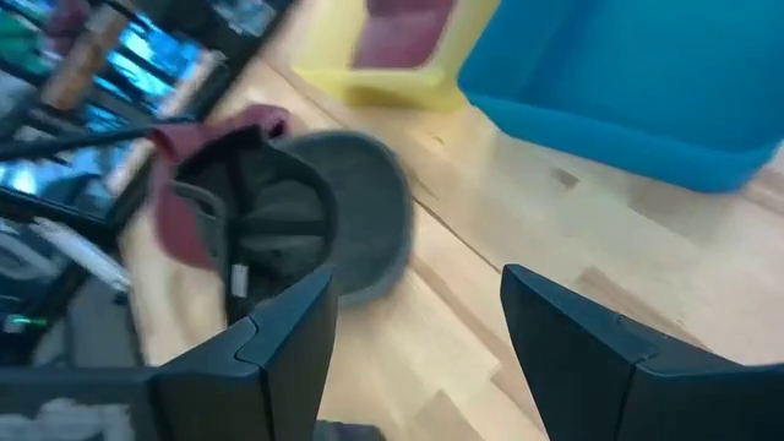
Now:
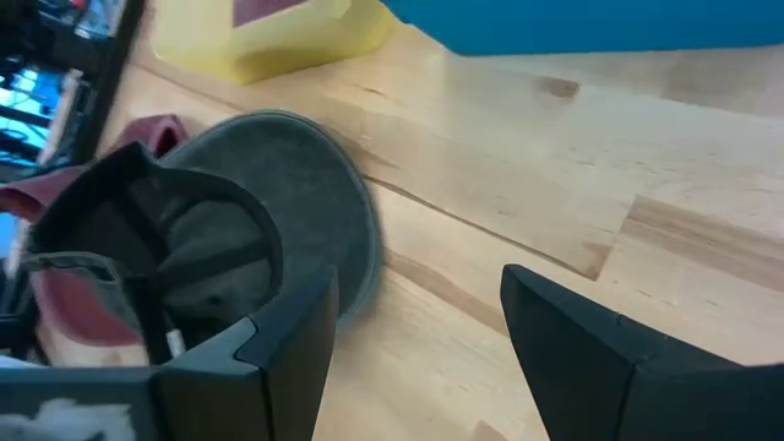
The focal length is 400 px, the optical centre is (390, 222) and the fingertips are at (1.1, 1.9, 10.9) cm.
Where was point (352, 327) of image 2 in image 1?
[371, 301]
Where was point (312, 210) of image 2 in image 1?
[368, 210]
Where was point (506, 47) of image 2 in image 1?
[538, 140]
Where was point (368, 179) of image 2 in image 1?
[414, 200]
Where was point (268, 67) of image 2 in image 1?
[370, 100]
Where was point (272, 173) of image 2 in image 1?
[348, 175]
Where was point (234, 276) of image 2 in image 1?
[296, 240]
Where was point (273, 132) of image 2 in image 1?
[360, 148]
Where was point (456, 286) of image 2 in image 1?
[452, 291]
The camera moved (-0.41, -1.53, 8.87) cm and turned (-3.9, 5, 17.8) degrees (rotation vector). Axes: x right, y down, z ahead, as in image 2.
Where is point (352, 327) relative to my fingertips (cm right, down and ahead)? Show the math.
Same point in image 1: (371, 301)
Lens distortion: small
Corrected for the turn = (371, 301) rotated by (3.9, -5, -17.8) degrees = (358, 281)
Disparity in y = 281 − 327 = -46 px
Pixels from centre = 281 − 222 = 59 px
Depth = (focal length × move down − pixels from centre × move ahead) ÷ disparity = (400 × (-1.53) − 59 × 8.87) ÷ (-46) = (-612 − 523.33) ÷ (-46) = -1135.33 ÷ (-46) = 24.7 cm
Right of the camera = (x − centre x) × depth ÷ focal length = (352 − 390) × 24.7 ÷ 400 = -2.3 cm
Down from the camera = (y − centre y) × depth ÷ focal length = (327 − 222) × 24.7 ÷ 400 = 6.5 cm
From the fingertips = (right, down, depth) − fingertips = (-2.3, 6.5, 24.7) − (1.1, 1.9, 10.9) = (-3.4, 4.6, 13.8) cm
Is that point where the fingertips would close? no
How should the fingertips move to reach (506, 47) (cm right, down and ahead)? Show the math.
Same point in image 1: (538, 140)
Lens distortion: small
Corrected for the turn = (538, 140) rotated by (3.9, -5, -17.8) degrees = (467, 78)
Disparity in x = 467 − 506 = -39 px
Pixels from centre = 467 − 390 = 77 px
Depth = (focal length × move right − pixels from centre × move ahead) ÷ disparity = (400 × (-0.41) − 77 × 8.87) ÷ (-39) = (-164 − 682.99) ÷ (-39) = -846.99 ÷ (-39) = 21.7 cm
Right of the camera = (x − centre x) × depth ÷ focal length = (506 − 390) × 21.7 ÷ 400 = 6.3 cm
Down from the camera = (y − centre y) × depth ÷ focal length = (47 − 222) × 21.7 ÷ 400 = -9.5 cm
From the fingertips = (right, down, depth) − fingertips = (6.3, -9.5, 21.7) − (1.1, 1.9, 10.9) = (5.2, -11.4, 10.8) cm
Is that point where the fingertips would close? no
